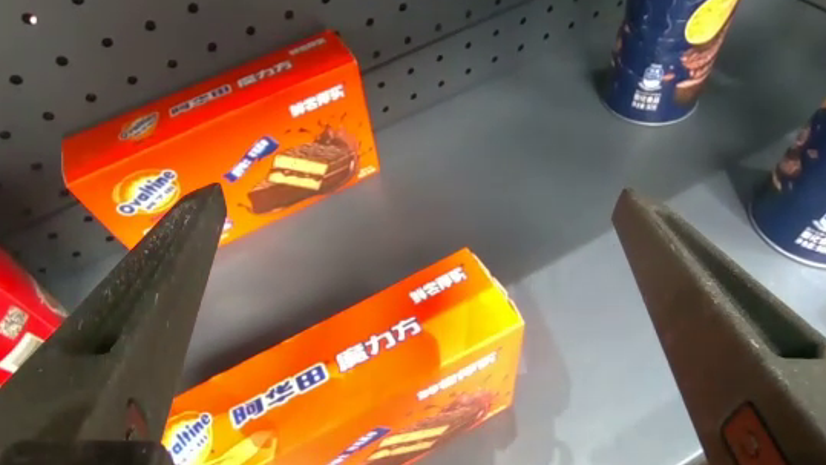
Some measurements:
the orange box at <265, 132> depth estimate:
302 millimeters.
